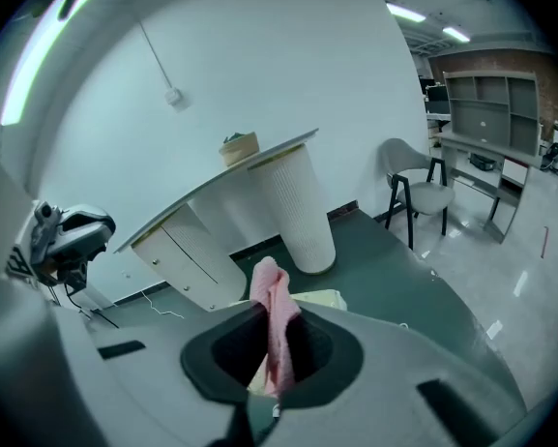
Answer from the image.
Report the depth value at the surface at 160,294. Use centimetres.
Approx. 132.1 cm
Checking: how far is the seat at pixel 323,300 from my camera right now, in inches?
Approx. 12.9 in
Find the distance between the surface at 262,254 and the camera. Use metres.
Approx. 1.270 m
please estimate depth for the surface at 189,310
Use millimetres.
Approx. 1014 mm
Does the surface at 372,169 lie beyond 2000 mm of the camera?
No
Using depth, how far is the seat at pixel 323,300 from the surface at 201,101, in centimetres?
Approx. 119.3 cm
